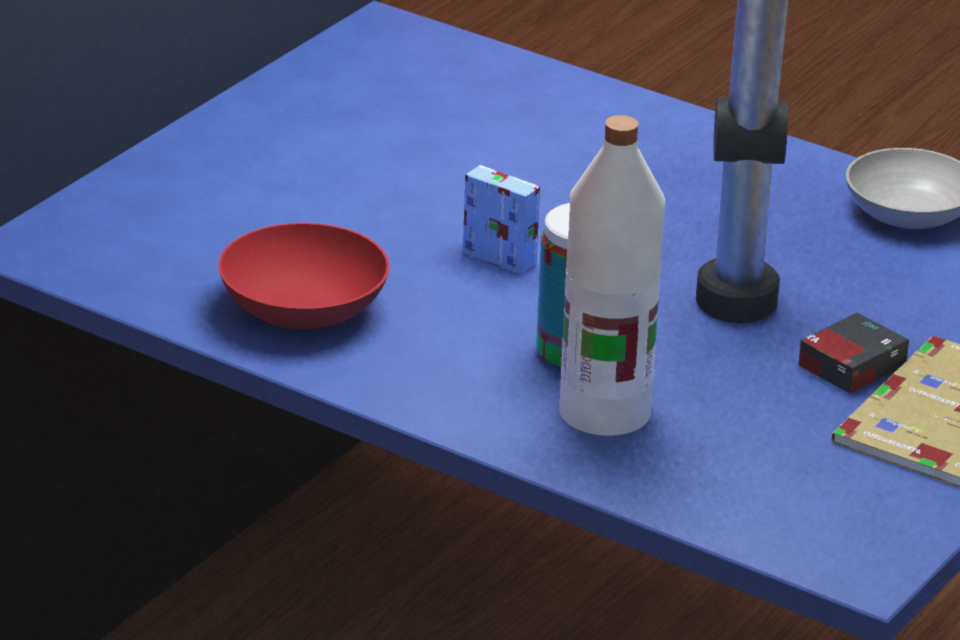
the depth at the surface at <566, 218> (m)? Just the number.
3.40
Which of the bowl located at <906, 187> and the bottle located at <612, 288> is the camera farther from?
bowl
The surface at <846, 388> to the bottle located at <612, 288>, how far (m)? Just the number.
0.30
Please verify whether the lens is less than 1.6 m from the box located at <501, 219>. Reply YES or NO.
NO
